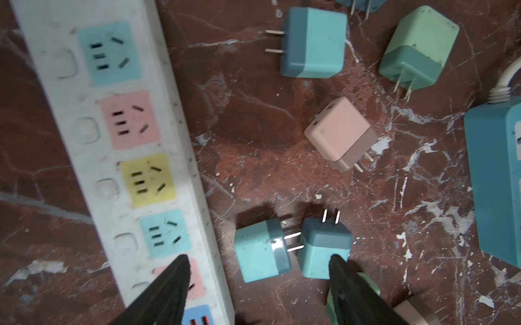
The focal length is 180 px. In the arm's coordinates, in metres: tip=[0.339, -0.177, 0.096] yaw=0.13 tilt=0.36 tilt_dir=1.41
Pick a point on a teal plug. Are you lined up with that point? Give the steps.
Teal plug: pixel (261, 254)
Where the gripper would land: (250, 204)
Gap right in the picture ≈ 0.007 m
Gap up in the picture ≈ -0.032 m
Picture right, in the arm's axes = (cos(yaw), sin(yaw)) = (cos(0.13), sin(0.13)) = (0.992, 0.130)
Picture up, in the arm's axes = (-sin(yaw), cos(yaw)) = (-0.130, 0.992)
Move = gap right × picture right + gap up × picture up = 0.007 × (0.992, 0.130) + (-0.032) × (-0.130, 0.992) = (0.011, -0.031) m
New position = tip + move = (0.339, -0.177) + (0.011, -0.031) = (0.350, -0.208) m
Distance to move = √(0.011² + (-0.031)²) = 0.033 m
Lined up (within 0.02 m)? 0.033 ≥ 0.02, so no
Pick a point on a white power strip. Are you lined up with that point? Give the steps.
White power strip: pixel (135, 146)
Where the gripper would land: (250, 204)
Gap right in the picture ≈ -0.085 m
Gap up in the picture ≈ 0.057 m
Picture right, in the arm's axes = (cos(yaw), sin(yaw)) = (cos(0.13), sin(0.13)) = (0.992, 0.130)
Picture up, in the arm's axes = (-sin(yaw), cos(yaw)) = (-0.130, 0.992)
Move = gap right × picture right + gap up × picture up = -0.085 × (0.992, 0.130) + 0.057 × (-0.130, 0.992) = (-0.092, 0.045) m
New position = tip + move = (0.339, -0.177) + (-0.092, 0.045) = (0.247, -0.132) m
Distance to move = √((-0.092)² + 0.045²) = 0.102 m
Lined up (within 0.02 m)? 0.102 ≥ 0.02, so no
